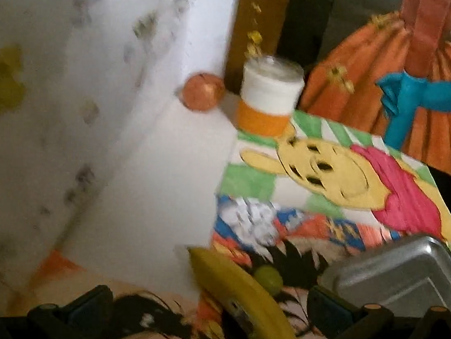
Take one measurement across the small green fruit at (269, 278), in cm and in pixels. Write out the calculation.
Real size ≈ 2.7 cm
Edge pixels: (258, 267), (281, 290)
Size in pixels = sqrt((281 - 258)^2 + (290 - 267)^2) = 33 px
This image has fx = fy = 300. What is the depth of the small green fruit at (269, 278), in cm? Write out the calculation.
Distance = focal length * real size / size in pixels = 300 * 2.7 / 33 = 24.5 cm
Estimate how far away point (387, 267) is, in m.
0.279
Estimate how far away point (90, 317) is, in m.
0.105
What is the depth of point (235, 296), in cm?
20.9
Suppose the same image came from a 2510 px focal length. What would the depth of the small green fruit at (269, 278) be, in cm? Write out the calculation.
Distance = focal length * real size / size in pixels = 2510 * 2.7 / 33 = 205.4 cm
